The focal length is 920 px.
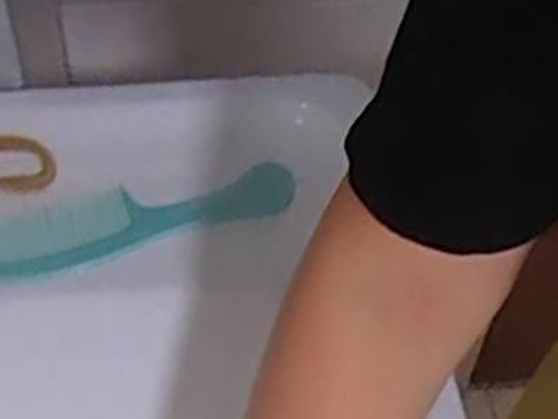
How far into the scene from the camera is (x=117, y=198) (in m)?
0.611

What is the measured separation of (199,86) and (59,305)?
181 mm

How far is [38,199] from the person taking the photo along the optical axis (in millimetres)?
610

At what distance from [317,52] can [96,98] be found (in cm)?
36.9

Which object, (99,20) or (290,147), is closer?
(290,147)

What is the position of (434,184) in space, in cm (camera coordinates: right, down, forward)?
(6.4, -1.0, 38.1)

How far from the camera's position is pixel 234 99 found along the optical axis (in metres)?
0.636

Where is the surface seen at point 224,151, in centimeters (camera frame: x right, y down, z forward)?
(-3.7, -3.9, 62.5)

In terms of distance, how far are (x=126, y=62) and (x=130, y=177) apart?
35.0cm

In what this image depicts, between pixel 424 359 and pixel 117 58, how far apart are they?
2.023 feet

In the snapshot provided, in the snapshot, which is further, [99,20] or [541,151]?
[99,20]

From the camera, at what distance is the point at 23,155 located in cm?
62.4

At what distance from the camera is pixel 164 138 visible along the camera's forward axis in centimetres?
62.7

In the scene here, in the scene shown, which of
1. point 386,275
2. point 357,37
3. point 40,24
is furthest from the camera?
point 357,37

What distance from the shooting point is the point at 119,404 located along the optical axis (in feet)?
1.963

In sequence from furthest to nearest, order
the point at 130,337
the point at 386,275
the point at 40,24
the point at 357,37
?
the point at 357,37, the point at 40,24, the point at 130,337, the point at 386,275

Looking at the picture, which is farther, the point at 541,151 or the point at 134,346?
the point at 134,346

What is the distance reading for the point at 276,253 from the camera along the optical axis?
59.9 cm

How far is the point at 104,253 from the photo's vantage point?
59.2cm

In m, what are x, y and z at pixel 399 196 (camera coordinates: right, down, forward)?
(0.049, -0.005, 0.380)

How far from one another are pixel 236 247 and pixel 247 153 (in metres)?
0.067

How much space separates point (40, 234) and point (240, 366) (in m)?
0.157

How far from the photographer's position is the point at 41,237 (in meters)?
0.595
